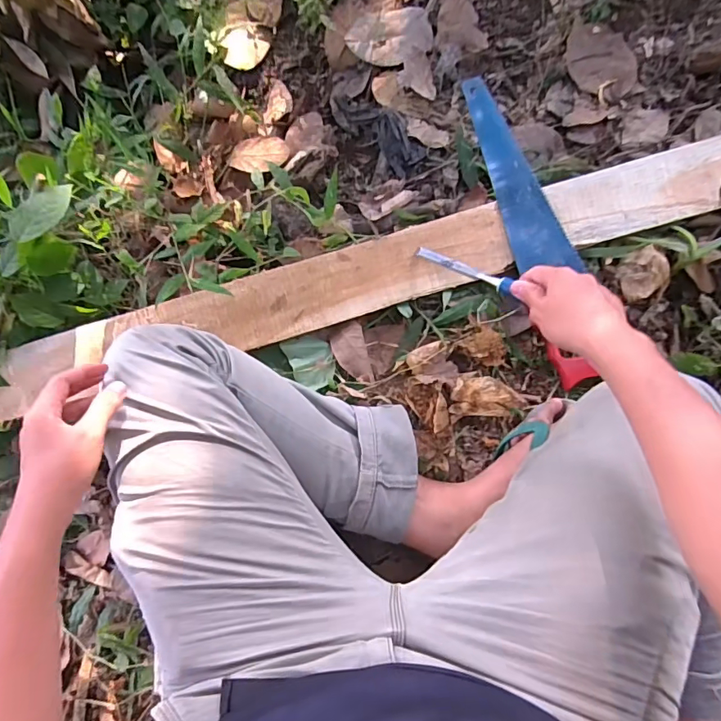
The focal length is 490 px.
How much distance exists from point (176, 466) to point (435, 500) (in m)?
0.288

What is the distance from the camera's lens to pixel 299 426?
0.521 m

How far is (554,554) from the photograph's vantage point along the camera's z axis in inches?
16.66

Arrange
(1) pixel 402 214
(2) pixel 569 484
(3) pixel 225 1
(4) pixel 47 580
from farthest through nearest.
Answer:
(3) pixel 225 1 → (1) pixel 402 214 → (2) pixel 569 484 → (4) pixel 47 580

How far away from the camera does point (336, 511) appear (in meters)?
0.548

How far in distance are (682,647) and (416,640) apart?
0.757ft

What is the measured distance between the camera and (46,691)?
0.339 metres

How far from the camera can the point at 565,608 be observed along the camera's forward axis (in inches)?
15.76

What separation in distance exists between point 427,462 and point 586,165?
0.452m

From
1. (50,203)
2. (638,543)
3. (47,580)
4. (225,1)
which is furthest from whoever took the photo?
(225,1)

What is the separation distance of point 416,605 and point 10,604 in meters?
0.325

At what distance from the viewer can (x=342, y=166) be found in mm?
729

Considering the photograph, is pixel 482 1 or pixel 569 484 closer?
pixel 569 484

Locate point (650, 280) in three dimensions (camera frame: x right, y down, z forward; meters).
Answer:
(0.373, -0.102, 0.634)

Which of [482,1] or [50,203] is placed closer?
[50,203]

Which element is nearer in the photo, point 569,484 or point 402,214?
point 569,484

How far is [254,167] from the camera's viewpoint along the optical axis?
70.6cm

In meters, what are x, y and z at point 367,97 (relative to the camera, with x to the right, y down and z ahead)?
(0.011, -0.378, 0.723)

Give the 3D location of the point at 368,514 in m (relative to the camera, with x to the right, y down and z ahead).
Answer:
(0.009, 0.174, 0.539)

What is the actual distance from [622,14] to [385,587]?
2.632 ft

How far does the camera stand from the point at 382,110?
0.687 m

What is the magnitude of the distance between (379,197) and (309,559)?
0.461m

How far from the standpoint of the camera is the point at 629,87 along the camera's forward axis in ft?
2.230
